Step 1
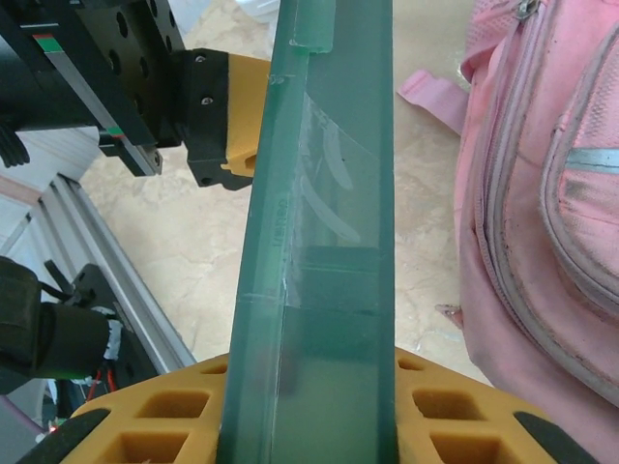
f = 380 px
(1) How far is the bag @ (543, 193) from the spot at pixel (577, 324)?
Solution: roughly 1.9 in
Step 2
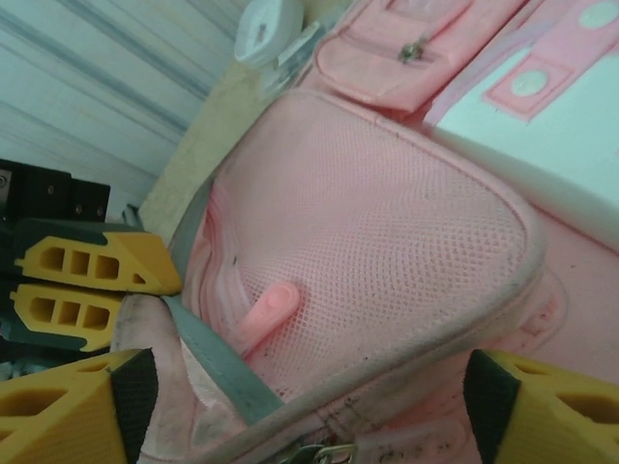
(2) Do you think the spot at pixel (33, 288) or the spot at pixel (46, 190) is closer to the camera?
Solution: It looks like the spot at pixel (33, 288) is nearer.
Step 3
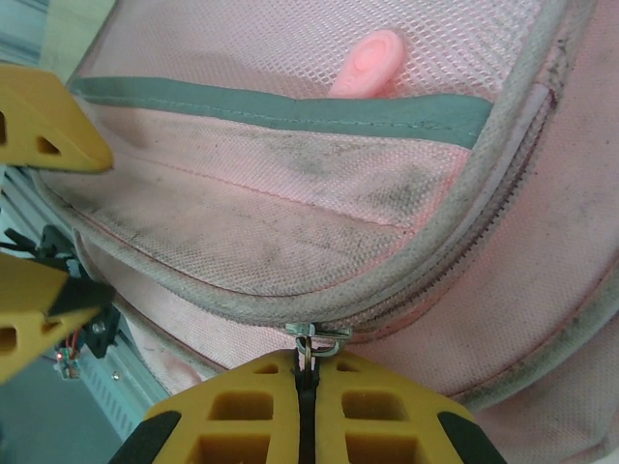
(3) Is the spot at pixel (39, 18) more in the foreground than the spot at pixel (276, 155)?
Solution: no
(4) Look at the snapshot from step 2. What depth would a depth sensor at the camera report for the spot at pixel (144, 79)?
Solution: Depth: 24.5 in.
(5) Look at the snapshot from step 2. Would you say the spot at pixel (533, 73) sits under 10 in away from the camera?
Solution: yes
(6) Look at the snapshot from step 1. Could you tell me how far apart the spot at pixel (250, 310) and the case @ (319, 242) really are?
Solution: About 0.7 in, straight-line.
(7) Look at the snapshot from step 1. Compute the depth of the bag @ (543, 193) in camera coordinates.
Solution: Roughly 5.5 in.
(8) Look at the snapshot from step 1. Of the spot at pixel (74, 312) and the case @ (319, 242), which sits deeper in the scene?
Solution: The spot at pixel (74, 312) lies farther out.
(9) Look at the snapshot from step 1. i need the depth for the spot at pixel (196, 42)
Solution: Looks like 19.4 in.
